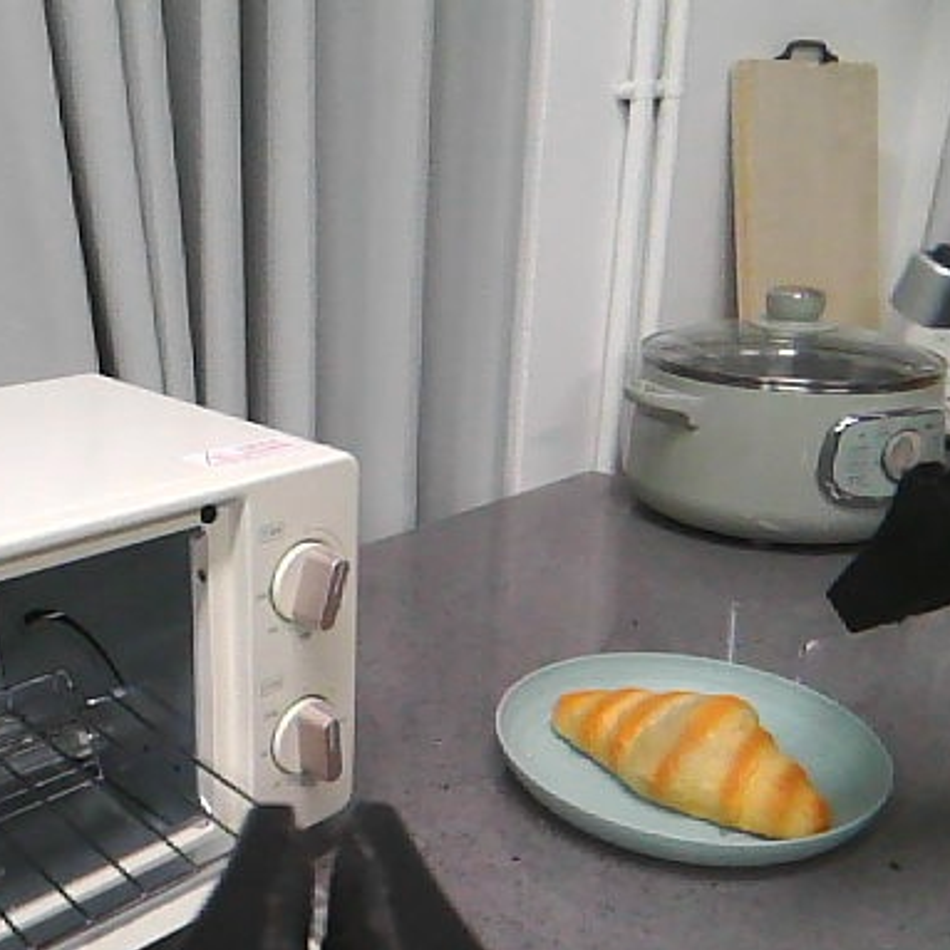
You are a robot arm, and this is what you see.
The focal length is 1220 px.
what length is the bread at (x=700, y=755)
0.145 m
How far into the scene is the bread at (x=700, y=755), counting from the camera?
0.607 m
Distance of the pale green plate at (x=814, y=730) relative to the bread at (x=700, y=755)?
0.118 m
